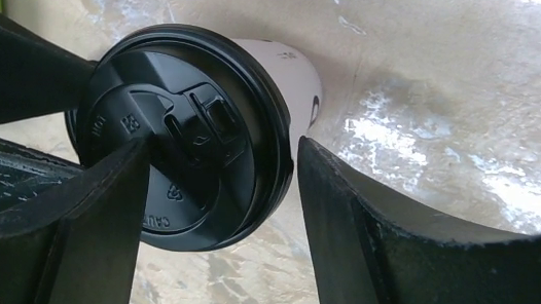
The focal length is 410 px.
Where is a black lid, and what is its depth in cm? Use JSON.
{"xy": [179, 86], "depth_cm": 13.9}
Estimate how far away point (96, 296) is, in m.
0.088
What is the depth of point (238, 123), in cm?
13.4
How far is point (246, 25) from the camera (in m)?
0.255
